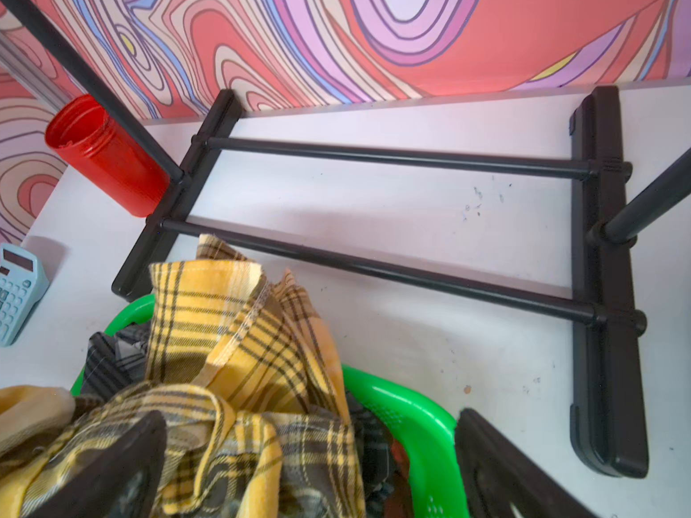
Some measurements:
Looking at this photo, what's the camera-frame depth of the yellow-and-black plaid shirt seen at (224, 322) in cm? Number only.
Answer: 21.2
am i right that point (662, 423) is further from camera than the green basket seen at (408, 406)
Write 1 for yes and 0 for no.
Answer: 1
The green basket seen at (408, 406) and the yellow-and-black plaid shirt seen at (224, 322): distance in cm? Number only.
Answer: 15.2
